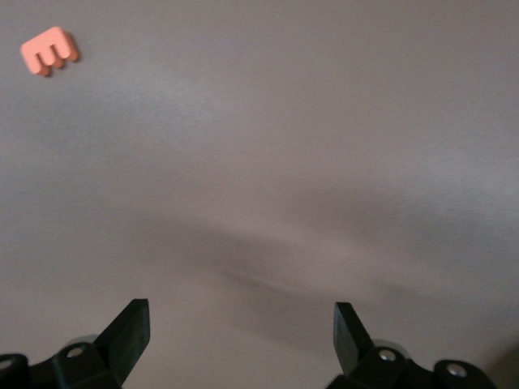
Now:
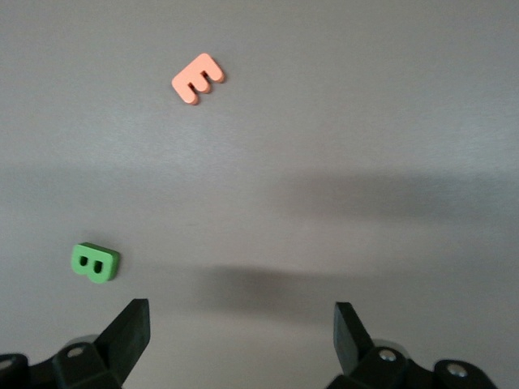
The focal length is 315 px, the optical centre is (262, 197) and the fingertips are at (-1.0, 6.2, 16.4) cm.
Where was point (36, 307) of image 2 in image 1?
out of view
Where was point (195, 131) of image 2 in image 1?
[42, 104]
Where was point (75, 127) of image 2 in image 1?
out of view
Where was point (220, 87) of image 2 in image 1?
[71, 64]
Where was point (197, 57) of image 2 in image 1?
[49, 29]
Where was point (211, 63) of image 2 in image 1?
[62, 39]
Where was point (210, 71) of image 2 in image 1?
[60, 47]
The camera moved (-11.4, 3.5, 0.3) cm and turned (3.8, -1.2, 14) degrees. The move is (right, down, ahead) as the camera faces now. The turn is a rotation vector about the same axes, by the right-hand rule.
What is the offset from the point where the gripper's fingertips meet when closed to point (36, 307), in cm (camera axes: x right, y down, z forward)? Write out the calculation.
In image 1: out of view, so can't triangulate
Depth by eye ≈ 24.4 cm
Right of the camera = (x - centre x) · depth / focal length = (36 - 262) · 24.4 / 315 = -17.5 cm
Down from the camera = (y - centre y) · depth / focal length = (307 - 197) · 24.4 / 315 = 8.5 cm
From the fingertips = (right, down, depth) - fingertips = (-17.5, 8.5, 24.4) - (-1.0, 6.2, 16.4) = (-16.5, 2.3, 8.0) cm
If I closed now, would that point be between the fingertips? no
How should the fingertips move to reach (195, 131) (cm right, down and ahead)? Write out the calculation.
In image 1: (42, 104)
Lens distortion: small
Without the rotation = (42, 104) rotated by (-3.8, 1.2, -14) degrees = (41, 181)
Disparity in x = 41 - 195 = -154 px
Pixels from centre = 41 - 262 = -221 px
Depth = (focal length · move right - pixels from centre · move ahead) / disparity = (315 · (-11.4) - (-221) · 0.3) / (-154) = (-3591 - (-66.3)) / (-154) = -3524.7 / (-154) = 22.9 cm
Right of the camera = (x - centre x) · depth / focal length = (195 - 262) · 22.9 / 315 = -4.9 cm
Down from the camera = (y - centre y) · depth / focal length = (131 - 197) · 22.9 / 315 = -4.8 cm
From the fingertips = (right, down, depth) - fingertips = (-4.9, -4.8, 22.9) - (-1.0, 6.2, 16.4) = (-3.9, -11.0, 6.5) cm
If I closed now, would that point be between the fingertips? no
